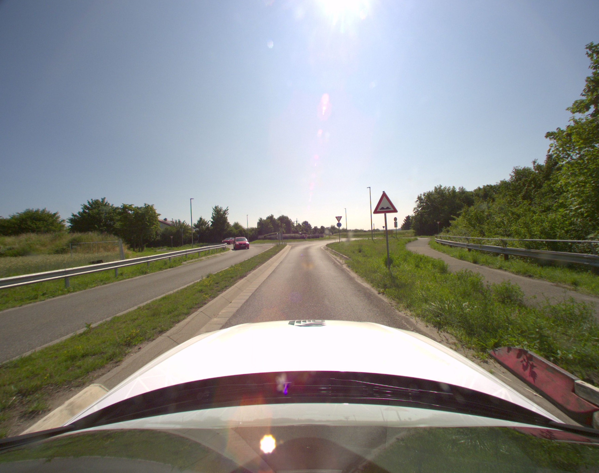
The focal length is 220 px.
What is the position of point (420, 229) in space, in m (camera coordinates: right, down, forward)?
(30.60, -1.38, 58.62)

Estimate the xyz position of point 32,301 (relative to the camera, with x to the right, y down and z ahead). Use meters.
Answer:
(-6.74, 1.63, 5.56)

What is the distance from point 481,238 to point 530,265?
24.9 ft

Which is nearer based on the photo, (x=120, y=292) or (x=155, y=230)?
(x=120, y=292)

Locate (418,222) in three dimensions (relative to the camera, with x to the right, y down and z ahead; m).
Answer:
(31.33, -3.53, 61.24)

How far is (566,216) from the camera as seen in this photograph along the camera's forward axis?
29.5ft

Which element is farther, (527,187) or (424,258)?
(527,187)

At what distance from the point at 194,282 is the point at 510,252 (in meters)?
13.7

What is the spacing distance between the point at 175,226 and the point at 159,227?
26.2 m

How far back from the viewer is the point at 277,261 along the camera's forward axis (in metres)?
11.7

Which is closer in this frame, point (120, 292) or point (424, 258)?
point (120, 292)

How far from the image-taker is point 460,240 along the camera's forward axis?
1523 centimetres

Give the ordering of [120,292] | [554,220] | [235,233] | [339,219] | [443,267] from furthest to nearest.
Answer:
[235,233] > [339,219] > [554,220] > [443,267] > [120,292]

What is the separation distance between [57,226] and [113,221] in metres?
12.3

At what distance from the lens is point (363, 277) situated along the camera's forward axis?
265 inches

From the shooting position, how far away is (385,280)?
18.5 ft

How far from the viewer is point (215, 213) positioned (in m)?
64.6

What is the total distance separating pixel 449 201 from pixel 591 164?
58688mm

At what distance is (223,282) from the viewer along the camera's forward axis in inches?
217

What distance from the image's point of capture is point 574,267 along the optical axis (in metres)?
6.25

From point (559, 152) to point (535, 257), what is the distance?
14.6 ft

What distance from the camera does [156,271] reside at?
34.1ft

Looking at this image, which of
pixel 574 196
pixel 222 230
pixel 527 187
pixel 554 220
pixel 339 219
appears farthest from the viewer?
pixel 222 230
